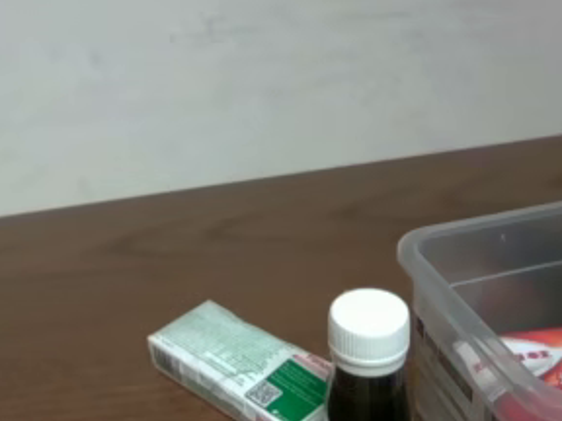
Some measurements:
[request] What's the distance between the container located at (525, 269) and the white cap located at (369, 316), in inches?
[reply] 5.7 in.
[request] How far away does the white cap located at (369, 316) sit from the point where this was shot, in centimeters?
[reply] 23.0 cm.
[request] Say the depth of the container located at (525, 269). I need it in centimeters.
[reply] 33.1 cm.
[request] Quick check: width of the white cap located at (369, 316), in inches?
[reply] 1.1 in.
